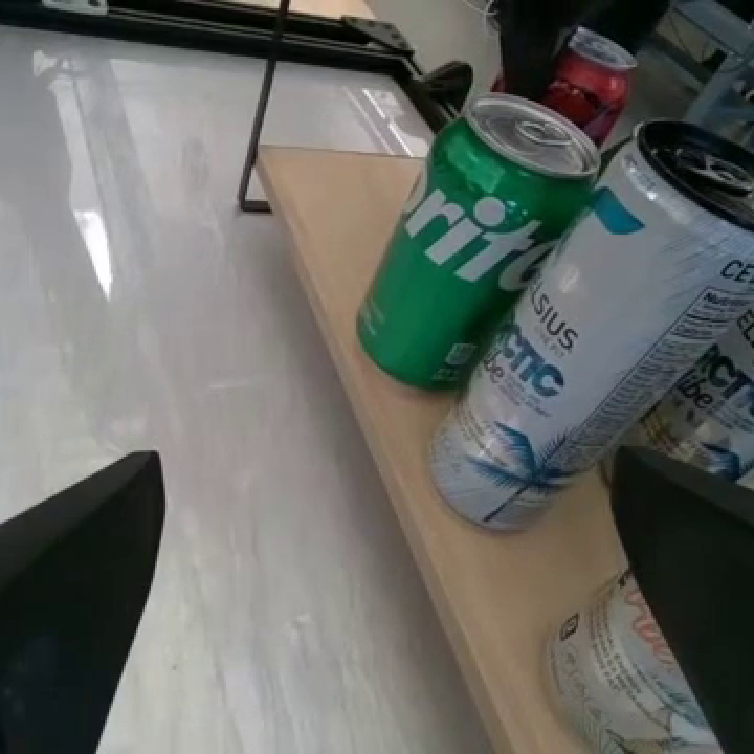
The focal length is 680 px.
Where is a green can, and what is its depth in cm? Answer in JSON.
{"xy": [501, 191], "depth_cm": 24.8}
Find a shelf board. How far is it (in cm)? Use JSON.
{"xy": [509, 583], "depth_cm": 26.6}
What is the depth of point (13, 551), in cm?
7.0
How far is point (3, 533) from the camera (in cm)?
7.5
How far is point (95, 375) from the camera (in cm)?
33.7
